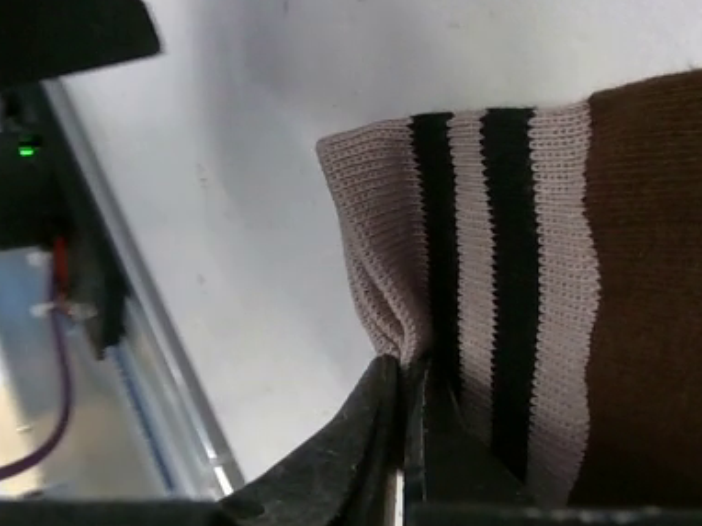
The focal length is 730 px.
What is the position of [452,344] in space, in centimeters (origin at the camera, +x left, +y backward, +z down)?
(-2.0, -13.7, 1.6)

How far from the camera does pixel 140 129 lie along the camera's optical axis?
0.983ft

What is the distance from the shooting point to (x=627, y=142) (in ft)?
0.320

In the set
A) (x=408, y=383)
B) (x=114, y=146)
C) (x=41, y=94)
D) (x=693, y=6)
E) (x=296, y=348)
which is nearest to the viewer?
(x=693, y=6)

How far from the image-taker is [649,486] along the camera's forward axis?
104mm

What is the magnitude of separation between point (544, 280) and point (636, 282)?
1.8 centimetres

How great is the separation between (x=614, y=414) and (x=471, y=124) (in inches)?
2.13

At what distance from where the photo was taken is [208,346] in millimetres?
281

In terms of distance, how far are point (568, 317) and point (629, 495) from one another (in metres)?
0.029

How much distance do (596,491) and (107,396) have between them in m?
0.374

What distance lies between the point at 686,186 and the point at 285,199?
128mm

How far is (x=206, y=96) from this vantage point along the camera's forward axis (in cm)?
23.6

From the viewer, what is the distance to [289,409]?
22.8 cm

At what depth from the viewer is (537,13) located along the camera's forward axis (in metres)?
0.115

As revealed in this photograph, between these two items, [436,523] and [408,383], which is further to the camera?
[408,383]

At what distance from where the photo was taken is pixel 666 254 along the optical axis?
9.6cm

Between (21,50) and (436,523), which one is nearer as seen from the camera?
(436,523)

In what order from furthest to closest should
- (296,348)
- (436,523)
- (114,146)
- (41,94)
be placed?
(41,94) > (114,146) > (296,348) > (436,523)

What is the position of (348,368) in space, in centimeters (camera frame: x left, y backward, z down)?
(0.0, -19.1, 2.8)

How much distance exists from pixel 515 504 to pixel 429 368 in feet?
0.187

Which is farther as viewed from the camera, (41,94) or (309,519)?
(41,94)

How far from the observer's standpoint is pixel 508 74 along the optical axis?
0.403 ft

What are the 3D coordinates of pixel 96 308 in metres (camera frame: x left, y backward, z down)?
(0.126, -0.377, 0.023)
